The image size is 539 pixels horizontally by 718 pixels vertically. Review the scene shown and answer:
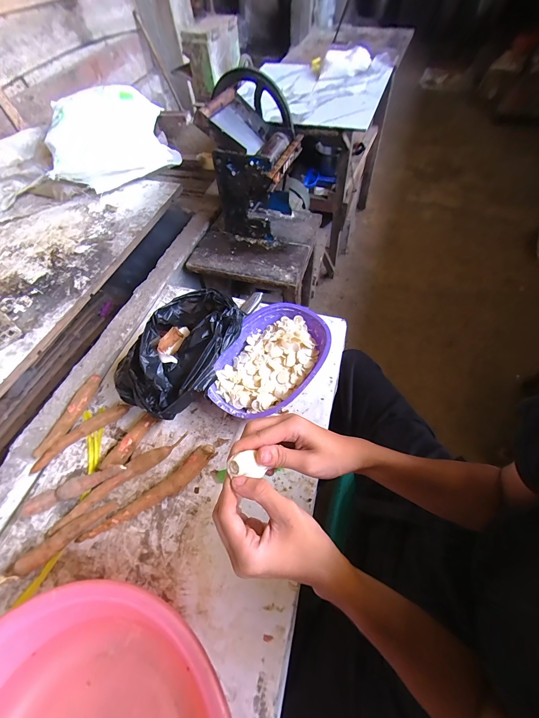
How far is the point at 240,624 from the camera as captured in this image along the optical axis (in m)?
0.433

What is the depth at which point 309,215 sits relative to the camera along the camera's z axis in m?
0.966

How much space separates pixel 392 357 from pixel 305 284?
22.78 inches

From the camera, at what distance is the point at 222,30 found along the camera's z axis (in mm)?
1254

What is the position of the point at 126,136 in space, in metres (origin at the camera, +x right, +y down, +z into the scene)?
(-0.554, -0.864, 1.092)

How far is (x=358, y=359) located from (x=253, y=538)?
1.842 feet

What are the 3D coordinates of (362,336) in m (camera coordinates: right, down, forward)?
(0.473, -0.112, 1.429)

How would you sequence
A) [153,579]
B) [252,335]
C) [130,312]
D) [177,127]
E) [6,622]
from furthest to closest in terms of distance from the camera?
[177,127]
[130,312]
[252,335]
[153,579]
[6,622]

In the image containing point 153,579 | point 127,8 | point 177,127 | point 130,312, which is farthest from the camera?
point 127,8

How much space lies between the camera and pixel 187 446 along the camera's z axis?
592mm

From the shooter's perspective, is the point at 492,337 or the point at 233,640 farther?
the point at 492,337

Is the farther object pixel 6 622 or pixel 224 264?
pixel 224 264

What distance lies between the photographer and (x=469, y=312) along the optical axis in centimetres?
153.0

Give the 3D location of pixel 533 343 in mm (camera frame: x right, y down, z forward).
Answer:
(1381, -82, 1474)

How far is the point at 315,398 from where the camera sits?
630mm

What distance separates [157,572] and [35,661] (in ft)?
0.568

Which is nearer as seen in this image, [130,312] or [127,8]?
[130,312]

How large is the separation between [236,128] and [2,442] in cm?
150.4

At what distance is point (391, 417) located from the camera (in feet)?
1.903

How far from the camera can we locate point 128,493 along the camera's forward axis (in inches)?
21.60

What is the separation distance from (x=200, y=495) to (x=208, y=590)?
0.143 metres

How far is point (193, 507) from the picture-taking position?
0.528 m

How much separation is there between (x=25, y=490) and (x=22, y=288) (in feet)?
1.946
